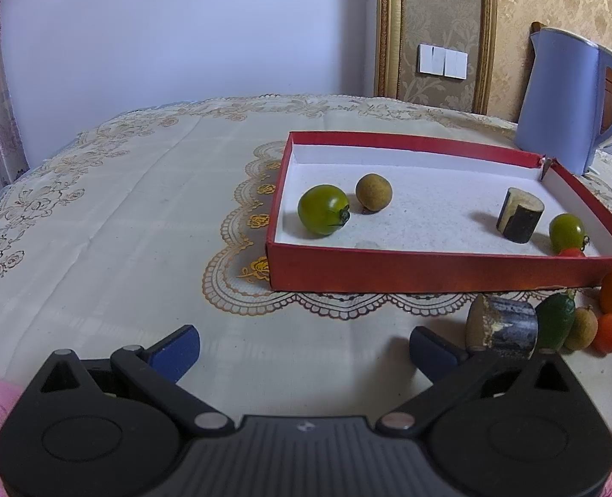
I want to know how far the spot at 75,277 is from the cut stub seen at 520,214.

33.1 cm

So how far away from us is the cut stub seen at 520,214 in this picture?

20.1 cm

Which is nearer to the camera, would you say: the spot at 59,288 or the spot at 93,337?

The spot at 93,337

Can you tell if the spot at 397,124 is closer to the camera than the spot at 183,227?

No

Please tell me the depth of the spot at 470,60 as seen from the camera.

75.7 cm

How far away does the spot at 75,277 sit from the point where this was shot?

18.4 cm

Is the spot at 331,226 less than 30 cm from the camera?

Yes

